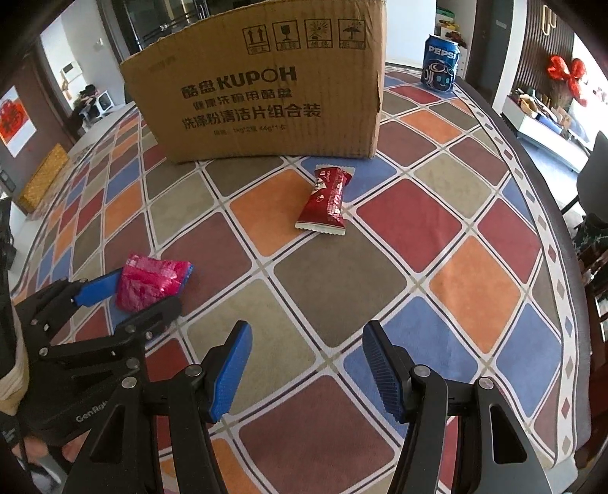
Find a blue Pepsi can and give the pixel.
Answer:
[441, 63]

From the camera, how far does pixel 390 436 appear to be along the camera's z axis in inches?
3.91

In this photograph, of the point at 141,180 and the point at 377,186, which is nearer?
the point at 377,186

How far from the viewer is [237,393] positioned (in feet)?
0.401

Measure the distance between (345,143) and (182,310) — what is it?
18.9 cm

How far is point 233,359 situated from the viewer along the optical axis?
8.7 cm

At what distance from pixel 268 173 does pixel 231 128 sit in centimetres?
5.8

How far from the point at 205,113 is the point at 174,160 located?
0.293ft

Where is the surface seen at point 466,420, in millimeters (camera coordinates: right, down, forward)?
(57, 57, 55)

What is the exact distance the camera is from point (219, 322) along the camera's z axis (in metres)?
0.145

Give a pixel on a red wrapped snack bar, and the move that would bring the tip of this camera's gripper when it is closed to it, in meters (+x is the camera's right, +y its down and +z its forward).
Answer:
(327, 198), offset (0.013, -0.081, 0.030)

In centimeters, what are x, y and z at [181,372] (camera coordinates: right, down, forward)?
(-4.6, 4.1, 7.0)

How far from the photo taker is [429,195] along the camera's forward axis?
0.176 m

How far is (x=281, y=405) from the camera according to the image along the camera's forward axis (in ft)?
0.385

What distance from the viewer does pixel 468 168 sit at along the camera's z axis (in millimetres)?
191

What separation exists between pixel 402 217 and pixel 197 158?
8.63 inches

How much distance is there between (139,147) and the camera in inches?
11.48

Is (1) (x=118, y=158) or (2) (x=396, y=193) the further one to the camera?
(1) (x=118, y=158)

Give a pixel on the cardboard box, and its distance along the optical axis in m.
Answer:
(262,95), 0.149 m

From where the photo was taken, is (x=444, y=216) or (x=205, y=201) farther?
(x=205, y=201)
